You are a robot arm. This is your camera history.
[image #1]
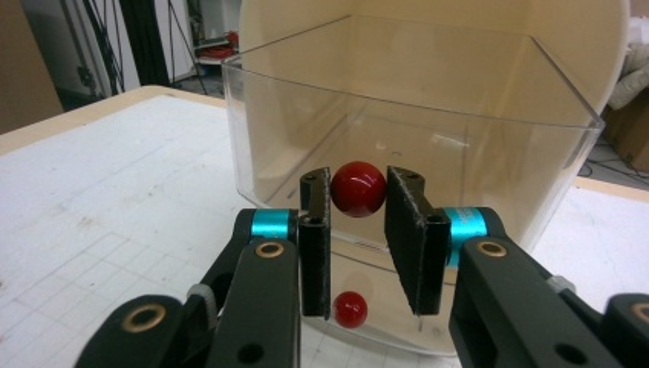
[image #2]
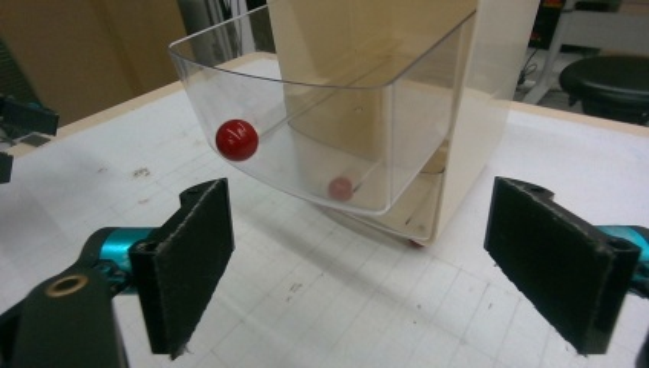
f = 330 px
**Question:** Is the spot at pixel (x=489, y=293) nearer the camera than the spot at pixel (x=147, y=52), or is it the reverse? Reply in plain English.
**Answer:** Looks like the spot at pixel (x=489, y=293).

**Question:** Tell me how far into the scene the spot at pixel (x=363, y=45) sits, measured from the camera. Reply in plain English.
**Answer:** Estimated at 290 mm.

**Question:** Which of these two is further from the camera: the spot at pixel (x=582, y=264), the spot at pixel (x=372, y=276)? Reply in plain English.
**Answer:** The farther one is the spot at pixel (x=372, y=276).

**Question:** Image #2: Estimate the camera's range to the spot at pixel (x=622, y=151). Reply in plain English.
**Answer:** Its depth is about 326 mm.

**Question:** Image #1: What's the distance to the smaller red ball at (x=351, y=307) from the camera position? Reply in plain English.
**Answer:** Roughly 157 mm.

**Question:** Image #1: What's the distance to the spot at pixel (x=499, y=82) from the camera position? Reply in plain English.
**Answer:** It's 246 mm away.

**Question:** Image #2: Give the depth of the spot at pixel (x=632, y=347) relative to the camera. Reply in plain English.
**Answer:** Looks like 184 mm.

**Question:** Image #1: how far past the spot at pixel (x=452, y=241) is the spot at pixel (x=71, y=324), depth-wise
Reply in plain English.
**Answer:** My estimate is 128 mm.

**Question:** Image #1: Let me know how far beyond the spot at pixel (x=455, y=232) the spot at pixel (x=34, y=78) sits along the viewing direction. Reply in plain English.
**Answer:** Approximately 1384 mm.

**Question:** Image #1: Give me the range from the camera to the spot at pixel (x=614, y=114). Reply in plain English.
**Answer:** It's about 1923 mm away.

